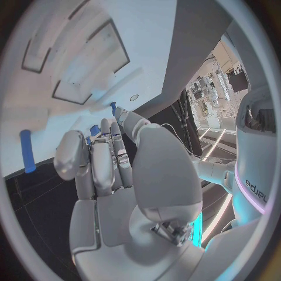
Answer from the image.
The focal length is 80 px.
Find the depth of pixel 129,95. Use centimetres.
15.4
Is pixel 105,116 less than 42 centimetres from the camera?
Yes
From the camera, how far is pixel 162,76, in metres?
0.151
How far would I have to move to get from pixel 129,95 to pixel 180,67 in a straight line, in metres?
0.131
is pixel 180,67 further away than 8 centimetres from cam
Yes
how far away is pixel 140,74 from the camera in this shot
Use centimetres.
11.3
